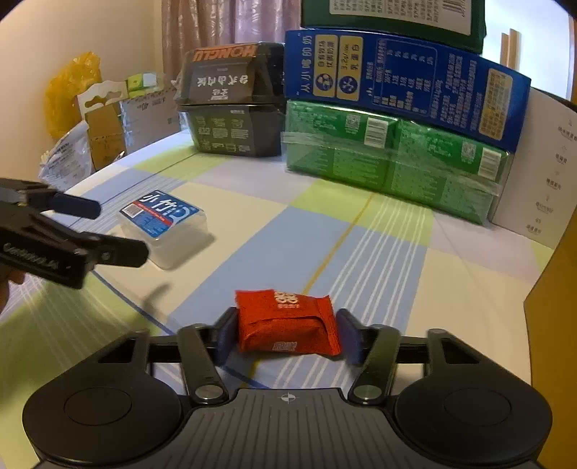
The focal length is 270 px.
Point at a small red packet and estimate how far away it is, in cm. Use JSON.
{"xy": [275, 321], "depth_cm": 13.8}
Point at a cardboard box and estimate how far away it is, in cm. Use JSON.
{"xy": [131, 124], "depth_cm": 83.7}
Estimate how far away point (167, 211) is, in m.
0.21
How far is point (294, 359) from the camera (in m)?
0.14
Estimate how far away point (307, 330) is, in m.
0.14
